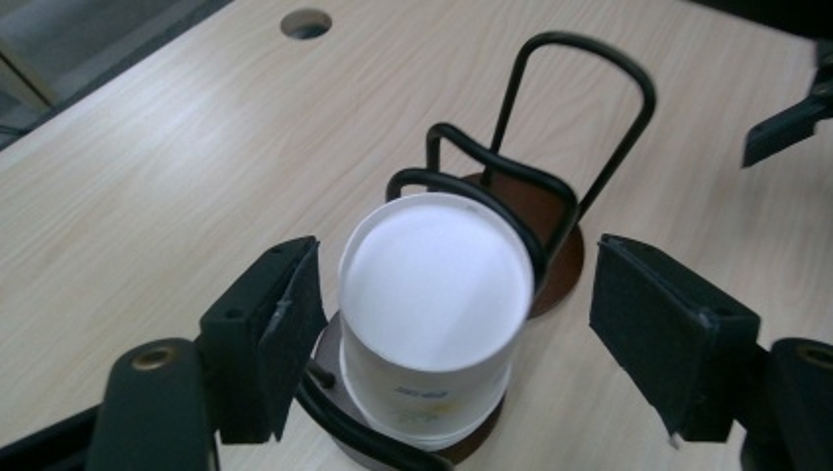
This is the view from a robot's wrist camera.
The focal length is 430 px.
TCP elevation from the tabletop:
5.9 in
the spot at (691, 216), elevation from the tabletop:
0.0 in
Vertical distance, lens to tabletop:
9.9 in
